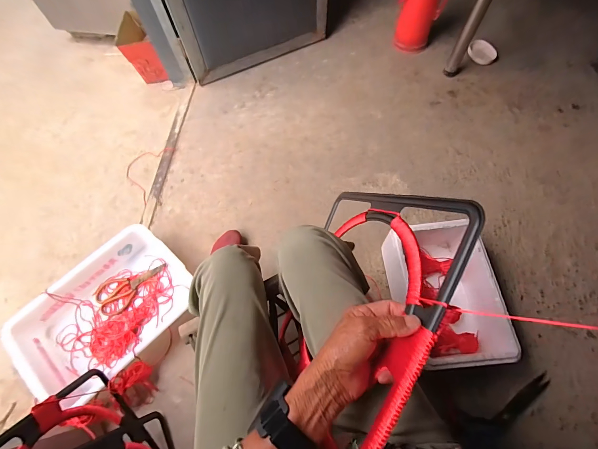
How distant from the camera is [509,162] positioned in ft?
3.360

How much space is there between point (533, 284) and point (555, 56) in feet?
3.277

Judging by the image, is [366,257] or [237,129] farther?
[237,129]

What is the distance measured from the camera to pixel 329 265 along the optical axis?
39.5 centimetres

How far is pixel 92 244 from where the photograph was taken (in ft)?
3.225

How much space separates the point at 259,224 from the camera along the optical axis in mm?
957

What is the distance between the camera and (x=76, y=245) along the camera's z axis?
0.983m

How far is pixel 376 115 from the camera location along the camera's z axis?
3.621ft

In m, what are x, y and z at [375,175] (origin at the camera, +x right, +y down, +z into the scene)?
(0.263, -0.167, 1.021)

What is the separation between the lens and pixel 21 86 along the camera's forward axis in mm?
1264

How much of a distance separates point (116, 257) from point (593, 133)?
1.663 meters

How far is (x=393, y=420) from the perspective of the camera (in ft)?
0.942

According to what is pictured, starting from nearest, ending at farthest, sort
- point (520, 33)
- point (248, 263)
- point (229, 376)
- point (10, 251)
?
point (229, 376) → point (248, 263) → point (10, 251) → point (520, 33)

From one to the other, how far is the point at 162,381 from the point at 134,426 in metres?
0.132

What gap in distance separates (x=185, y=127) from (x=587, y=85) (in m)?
1.586

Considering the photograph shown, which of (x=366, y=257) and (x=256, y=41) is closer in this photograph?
(x=366, y=257)

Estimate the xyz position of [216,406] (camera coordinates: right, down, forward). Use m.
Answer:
(-0.100, 0.220, 0.358)

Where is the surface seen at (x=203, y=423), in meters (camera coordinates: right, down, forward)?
(-0.118, 0.246, 0.366)

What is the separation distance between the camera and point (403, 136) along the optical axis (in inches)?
41.48

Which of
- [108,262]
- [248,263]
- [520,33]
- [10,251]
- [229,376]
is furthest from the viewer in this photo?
[520,33]

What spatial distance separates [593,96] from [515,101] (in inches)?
12.82

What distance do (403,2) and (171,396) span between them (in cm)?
154.6

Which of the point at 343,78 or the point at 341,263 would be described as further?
the point at 343,78
